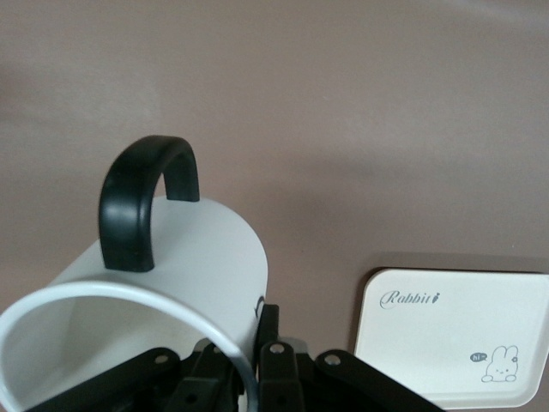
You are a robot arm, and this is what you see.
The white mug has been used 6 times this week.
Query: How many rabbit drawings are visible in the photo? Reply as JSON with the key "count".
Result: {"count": 1}
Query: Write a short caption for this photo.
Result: Gripper holding a mug near a tray
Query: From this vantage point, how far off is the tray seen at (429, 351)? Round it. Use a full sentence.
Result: The tray seen at (429, 351) appears at a camera distance of 19 inches.
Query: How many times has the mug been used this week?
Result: 6 times
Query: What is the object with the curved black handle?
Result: It is a white mug.
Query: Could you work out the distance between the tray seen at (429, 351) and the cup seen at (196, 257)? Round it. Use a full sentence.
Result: The tray seen at (429, 351) and the cup seen at (196, 257) sit about 19 inches from each other.
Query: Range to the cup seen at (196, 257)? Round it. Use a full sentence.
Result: The z-distance from the camera to the cup seen at (196, 257) is 5 inches.
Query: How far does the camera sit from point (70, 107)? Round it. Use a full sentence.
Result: The camera depth at point (70, 107) is 14 inches.
